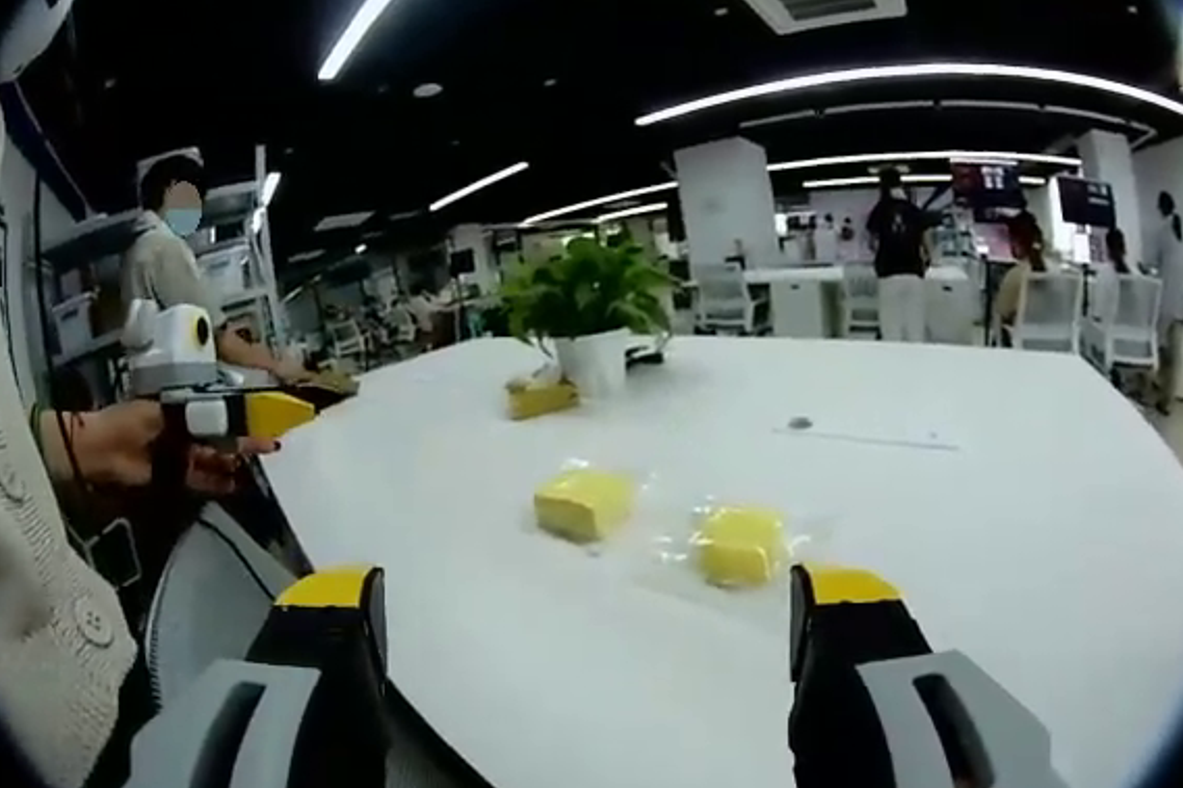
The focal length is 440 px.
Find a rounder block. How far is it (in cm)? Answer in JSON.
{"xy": [743, 545], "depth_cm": 32.7}
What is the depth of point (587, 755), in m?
0.194
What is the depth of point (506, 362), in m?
1.396
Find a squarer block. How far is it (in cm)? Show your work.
Pixel: (585, 502)
Edges: (535, 505), (633, 505)
Size in pixels = 633 - 535 = 98 px
Physical size ≈ 10.4 cm
Distance = focal length · physical size / size in pixels = 440 · 10.4 / 98 = 46.7 cm
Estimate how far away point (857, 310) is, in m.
2.713
